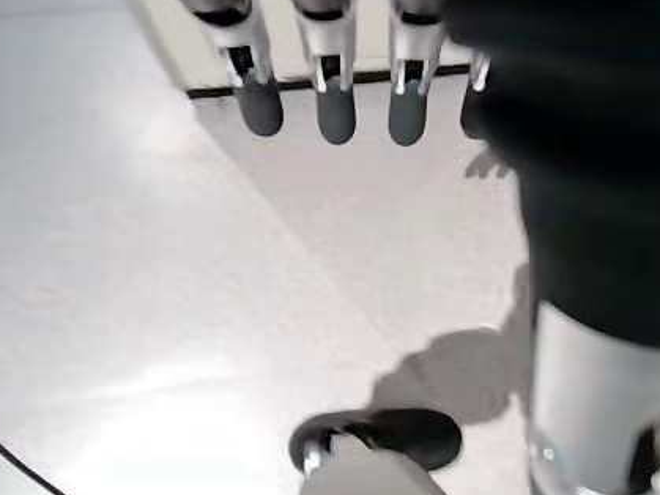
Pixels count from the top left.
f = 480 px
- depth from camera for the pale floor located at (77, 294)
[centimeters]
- 54.7 cm
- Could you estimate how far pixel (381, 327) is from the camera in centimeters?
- 50.2 cm
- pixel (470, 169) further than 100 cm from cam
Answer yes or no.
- No
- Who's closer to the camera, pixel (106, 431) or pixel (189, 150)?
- Pixel (106, 431)
